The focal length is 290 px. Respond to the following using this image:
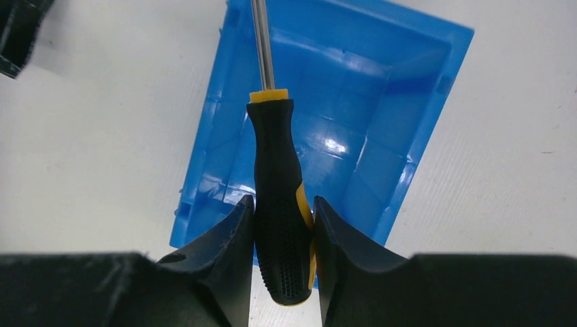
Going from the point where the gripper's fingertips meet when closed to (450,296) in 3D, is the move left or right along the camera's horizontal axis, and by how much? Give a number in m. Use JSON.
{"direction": "right", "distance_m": 0.019}

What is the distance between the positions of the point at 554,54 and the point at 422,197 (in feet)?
0.608

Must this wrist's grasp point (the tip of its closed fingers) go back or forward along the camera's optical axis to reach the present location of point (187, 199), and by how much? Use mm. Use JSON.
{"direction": "forward", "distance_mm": 61}

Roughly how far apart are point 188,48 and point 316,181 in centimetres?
18.8

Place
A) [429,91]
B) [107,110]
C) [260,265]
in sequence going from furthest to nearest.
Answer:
[107,110]
[429,91]
[260,265]

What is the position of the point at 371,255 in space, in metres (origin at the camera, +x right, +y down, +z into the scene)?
(0.021, 0.023, 0.076)

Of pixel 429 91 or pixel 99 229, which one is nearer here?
pixel 429 91

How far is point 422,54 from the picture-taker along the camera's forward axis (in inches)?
8.45

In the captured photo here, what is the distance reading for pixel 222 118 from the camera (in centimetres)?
21.8

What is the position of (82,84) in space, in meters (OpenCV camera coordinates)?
(-0.216, -0.086, 0.305)

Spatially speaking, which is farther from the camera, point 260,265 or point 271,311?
point 271,311

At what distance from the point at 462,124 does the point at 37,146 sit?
0.457m

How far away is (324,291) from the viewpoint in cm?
9.7

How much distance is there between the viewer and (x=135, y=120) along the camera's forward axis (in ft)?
1.021

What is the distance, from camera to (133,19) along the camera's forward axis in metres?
0.289

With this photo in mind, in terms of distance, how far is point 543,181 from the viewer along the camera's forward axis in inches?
12.21

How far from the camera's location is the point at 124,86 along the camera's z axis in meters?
0.304

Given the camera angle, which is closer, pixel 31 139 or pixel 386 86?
pixel 386 86

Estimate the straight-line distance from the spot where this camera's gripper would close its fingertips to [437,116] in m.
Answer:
0.118

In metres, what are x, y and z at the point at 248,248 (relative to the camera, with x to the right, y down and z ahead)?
(-0.014, 0.028, 0.100)

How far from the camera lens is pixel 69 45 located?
29.7 cm

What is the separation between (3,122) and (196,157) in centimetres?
27.5

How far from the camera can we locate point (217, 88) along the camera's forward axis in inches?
7.55

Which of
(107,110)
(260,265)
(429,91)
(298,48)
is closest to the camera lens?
(260,265)

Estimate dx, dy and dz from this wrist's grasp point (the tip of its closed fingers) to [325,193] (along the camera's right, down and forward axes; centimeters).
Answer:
(4.1, 1.2, 16.9)

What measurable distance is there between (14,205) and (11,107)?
11.2 centimetres

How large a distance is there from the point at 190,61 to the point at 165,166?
115 millimetres
